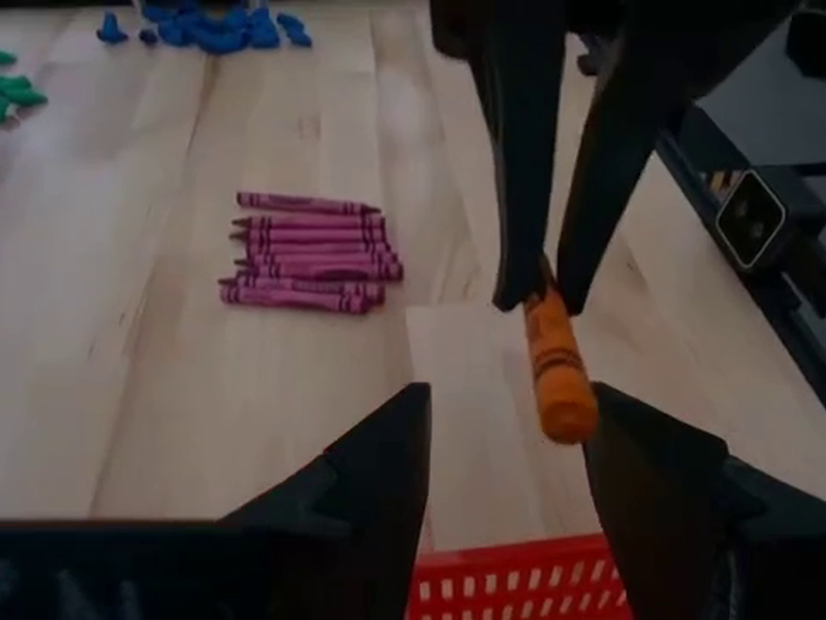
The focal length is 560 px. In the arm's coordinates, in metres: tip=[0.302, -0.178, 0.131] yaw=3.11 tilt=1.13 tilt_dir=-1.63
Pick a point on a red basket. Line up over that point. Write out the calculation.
Red basket: at (548, 577)
Where the gripper would land: (516, 412)
Error right in the image ≈ 0.022 m
Error up in the image ≈ 0.003 m
Image right, in the arm's axes = (cos(yaw), sin(yaw)) = (cos(3.11), sin(3.11)) = (-1.000, 0.032)
Image up, in the arm's axes = (-sin(yaw), cos(yaw)) = (-0.032, -1.000)
Move = error right · image right + error up · image up = 0.022 · (-1.000, 0.032) + 0.003 · (-0.032, -1.000) = (-0.022, -0.002) m
New position = tip + move = (0.302, -0.178) + (-0.022, -0.002) = (0.280, -0.180) m
Length of the move = √((-0.022)² + (-0.002)²) = 0.022 m
Lined up before the move (within 0.02 m)? 0.022 ≥ 0.02, so no
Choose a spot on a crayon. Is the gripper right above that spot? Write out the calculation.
Crayon: at (252, 200)
Where the gripper would land: (516, 412)
Error right in the image ≈ -0.140 m
Error up in the image ≈ 0.236 m
Image right, in the arm's axes = (cos(yaw), sin(yaw)) = (cos(3.11), sin(3.11)) = (-1.000, 0.032)
Image up, in the arm's axes = (-sin(yaw), cos(yaw)) = (-0.032, -1.000)
Move = error right · image right + error up · image up = -0.140 · (-1.000, 0.032) + 0.236 · (-0.032, -1.000) = (0.132, -0.240) m
New position = tip + move = (0.302, -0.178) + (0.132, -0.240) = (0.434, -0.418) m
Length of the move = √(0.132² + (-0.240)²) = 0.274 m
Lined up (within 0.02 m)? 0.274 ≥ 0.02, so no
